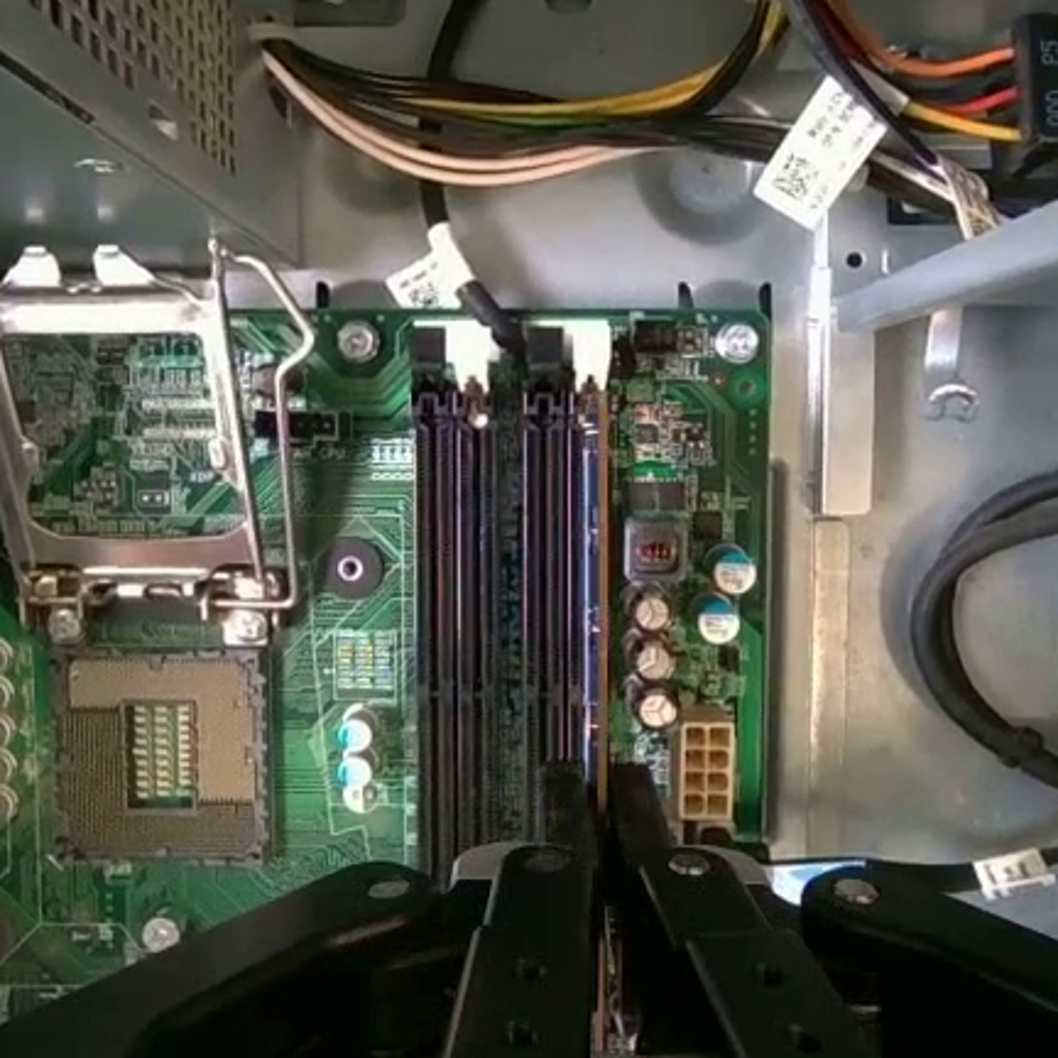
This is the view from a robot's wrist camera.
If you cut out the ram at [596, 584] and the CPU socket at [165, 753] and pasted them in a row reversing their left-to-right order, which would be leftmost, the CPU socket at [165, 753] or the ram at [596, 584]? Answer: the ram
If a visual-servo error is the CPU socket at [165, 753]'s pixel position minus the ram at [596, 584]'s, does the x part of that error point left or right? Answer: left
